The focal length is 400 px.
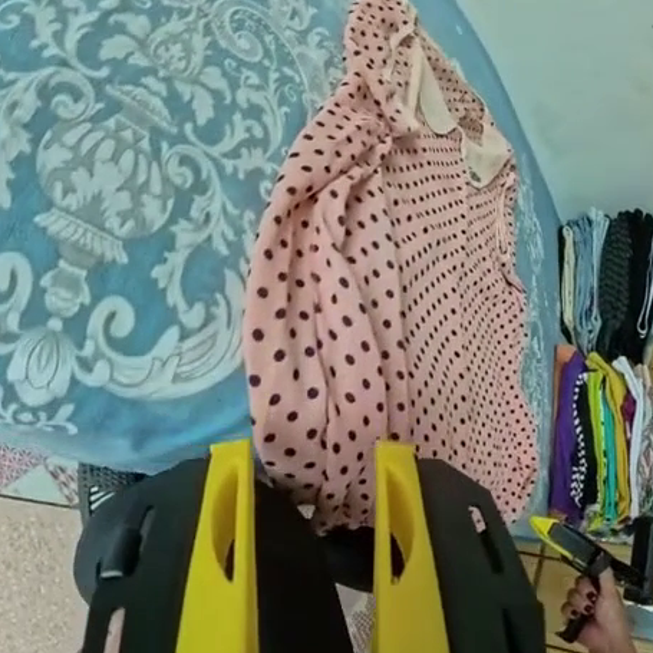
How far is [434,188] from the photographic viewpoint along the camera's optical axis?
421 millimetres

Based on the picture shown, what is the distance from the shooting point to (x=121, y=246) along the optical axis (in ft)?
0.532

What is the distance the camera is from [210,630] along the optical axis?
2.15 inches

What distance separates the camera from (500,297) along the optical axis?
1.735 ft

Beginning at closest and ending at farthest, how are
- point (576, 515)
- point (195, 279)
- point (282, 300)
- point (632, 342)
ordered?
point (195, 279) → point (282, 300) → point (576, 515) → point (632, 342)

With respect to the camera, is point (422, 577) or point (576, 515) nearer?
point (422, 577)

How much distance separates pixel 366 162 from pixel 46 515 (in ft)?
2.049

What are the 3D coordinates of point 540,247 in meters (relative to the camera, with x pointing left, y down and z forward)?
(-0.472, -0.203, 0.859)

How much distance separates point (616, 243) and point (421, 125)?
0.862 meters

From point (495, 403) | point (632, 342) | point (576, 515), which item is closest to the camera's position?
point (495, 403)

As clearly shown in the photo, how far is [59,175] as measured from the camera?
14.6cm

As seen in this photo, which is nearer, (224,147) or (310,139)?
(224,147)

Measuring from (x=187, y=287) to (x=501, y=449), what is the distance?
446mm

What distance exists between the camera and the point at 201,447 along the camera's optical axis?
204 millimetres

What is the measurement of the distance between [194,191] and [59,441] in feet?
0.466

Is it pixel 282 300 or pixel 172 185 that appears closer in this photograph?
pixel 172 185

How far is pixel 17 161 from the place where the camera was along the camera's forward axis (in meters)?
0.133

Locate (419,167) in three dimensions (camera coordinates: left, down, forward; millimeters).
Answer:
(-93, -166, 407)

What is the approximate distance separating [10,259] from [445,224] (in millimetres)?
396

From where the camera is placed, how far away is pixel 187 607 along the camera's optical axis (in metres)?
0.059

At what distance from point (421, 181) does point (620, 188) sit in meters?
0.989

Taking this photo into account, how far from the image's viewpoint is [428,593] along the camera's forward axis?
0.210ft

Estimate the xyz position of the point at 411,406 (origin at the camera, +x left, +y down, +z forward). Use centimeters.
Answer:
(-6.5, 5.9, 30.1)
